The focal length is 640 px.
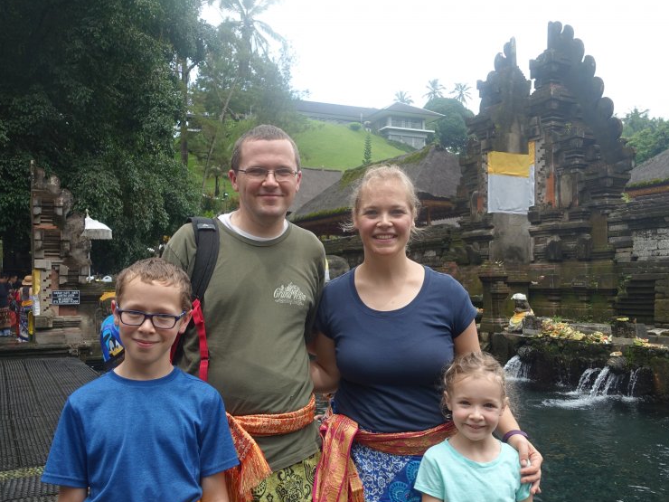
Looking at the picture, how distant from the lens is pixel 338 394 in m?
2.21

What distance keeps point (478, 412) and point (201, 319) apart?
87 centimetres

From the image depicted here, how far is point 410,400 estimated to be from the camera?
203 centimetres

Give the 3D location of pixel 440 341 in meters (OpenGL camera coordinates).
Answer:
(0.34, -0.29, -2.04)

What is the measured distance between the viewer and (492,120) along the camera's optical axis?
18.3 metres

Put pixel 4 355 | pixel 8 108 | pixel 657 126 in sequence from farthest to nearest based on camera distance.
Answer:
pixel 657 126, pixel 8 108, pixel 4 355

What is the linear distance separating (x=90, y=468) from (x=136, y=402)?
0.68 feet

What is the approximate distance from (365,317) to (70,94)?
16258 millimetres

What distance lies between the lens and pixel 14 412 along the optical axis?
6.22 m

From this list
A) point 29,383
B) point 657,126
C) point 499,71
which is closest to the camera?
point 29,383

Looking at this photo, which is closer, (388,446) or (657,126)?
(388,446)

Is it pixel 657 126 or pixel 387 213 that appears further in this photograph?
pixel 657 126

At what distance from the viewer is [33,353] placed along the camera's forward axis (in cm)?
1091

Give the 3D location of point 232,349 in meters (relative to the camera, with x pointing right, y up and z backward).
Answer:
(-0.32, -0.31, -1.96)

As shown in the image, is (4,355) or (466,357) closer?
(466,357)

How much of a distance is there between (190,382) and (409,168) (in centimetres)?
2236

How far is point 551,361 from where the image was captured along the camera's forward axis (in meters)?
11.2

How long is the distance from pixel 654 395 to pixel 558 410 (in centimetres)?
137

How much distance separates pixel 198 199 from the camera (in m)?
21.7

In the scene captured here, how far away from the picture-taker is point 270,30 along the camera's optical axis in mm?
37916

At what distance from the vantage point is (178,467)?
173 cm

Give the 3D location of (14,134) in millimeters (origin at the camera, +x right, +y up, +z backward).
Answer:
(-8076, 2942, -16018)

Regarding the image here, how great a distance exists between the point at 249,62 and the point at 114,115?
703 inches
